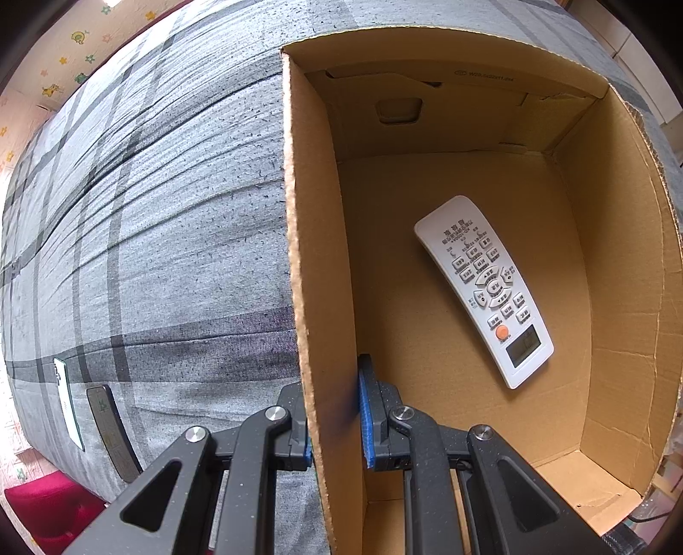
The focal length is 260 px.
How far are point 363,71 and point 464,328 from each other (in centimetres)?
17.1

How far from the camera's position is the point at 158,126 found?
237mm

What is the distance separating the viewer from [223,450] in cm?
6.3

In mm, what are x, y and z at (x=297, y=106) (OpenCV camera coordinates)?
(-15, -74, 83)

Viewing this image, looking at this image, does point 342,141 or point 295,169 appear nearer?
point 295,169

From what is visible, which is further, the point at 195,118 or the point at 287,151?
the point at 195,118

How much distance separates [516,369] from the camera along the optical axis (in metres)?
0.145

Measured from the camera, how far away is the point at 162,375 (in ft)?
0.683

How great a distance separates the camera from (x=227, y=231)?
0.204 metres

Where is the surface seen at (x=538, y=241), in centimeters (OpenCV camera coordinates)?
(15.8, -4.2, 16.0)

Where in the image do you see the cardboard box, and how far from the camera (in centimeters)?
(317, 299), 8.1 centimeters

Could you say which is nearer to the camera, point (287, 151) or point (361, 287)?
point (287, 151)

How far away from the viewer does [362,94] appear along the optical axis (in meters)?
0.117

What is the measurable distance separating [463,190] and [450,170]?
1.9 centimetres

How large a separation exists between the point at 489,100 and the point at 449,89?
0.031 metres

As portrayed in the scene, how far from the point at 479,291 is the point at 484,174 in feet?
0.327

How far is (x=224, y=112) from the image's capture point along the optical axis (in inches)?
8.44

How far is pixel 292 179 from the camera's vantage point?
0.248 ft
